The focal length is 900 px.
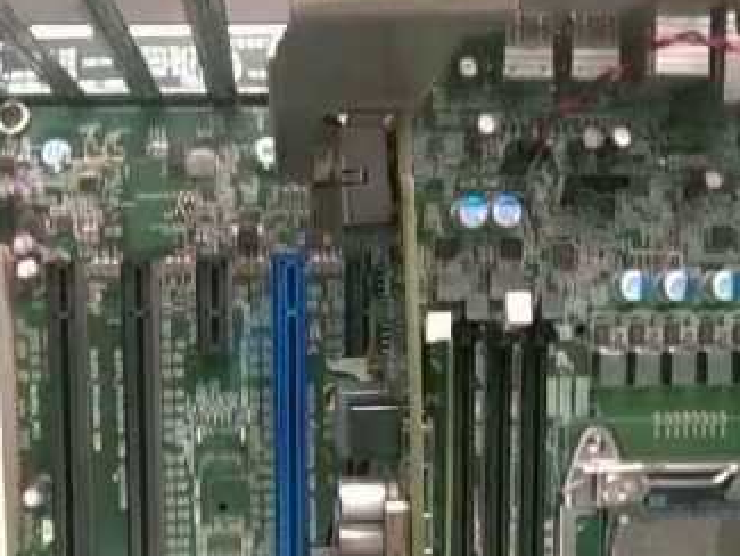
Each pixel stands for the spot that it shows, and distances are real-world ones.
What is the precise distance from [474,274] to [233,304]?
0.223ft

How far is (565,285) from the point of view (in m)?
0.26

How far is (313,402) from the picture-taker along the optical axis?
9.78 inches

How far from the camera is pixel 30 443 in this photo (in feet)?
0.79

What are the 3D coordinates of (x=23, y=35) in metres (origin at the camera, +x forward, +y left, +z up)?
(0.192, 0.074, 0.051)

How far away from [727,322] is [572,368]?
47 millimetres

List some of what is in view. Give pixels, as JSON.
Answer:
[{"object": "thin green gpu", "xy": [379, 101]}]

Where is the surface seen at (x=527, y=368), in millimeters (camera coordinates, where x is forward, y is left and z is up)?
(253, -44, -26)

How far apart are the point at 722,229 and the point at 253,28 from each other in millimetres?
148

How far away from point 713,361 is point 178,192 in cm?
15.6

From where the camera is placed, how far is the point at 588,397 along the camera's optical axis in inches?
10.21

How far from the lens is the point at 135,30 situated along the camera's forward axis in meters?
0.19

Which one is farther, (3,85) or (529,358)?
(529,358)

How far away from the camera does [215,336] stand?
242 mm

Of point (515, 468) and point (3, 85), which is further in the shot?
point (515, 468)

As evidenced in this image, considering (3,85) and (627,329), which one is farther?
(627,329)

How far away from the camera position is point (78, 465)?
0.781 feet

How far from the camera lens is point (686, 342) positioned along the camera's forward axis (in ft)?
0.86
